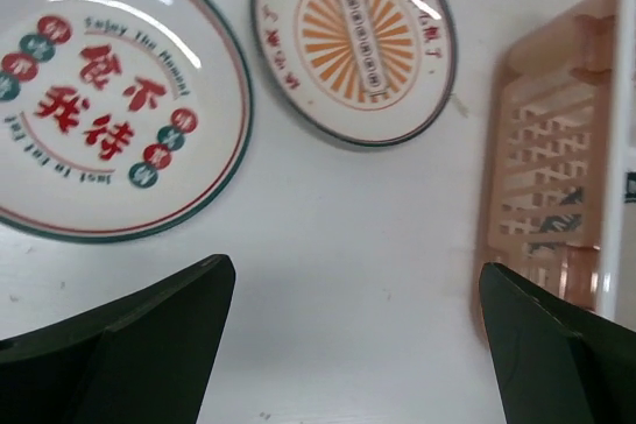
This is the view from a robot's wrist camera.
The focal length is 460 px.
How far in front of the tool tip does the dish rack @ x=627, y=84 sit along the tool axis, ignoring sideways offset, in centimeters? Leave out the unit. 20.2
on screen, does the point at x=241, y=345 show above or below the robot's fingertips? below
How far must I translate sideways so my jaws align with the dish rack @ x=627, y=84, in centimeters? right by 18.8
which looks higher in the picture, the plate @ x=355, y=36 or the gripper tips the plate @ x=355, y=36
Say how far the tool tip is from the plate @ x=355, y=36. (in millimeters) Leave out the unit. 309
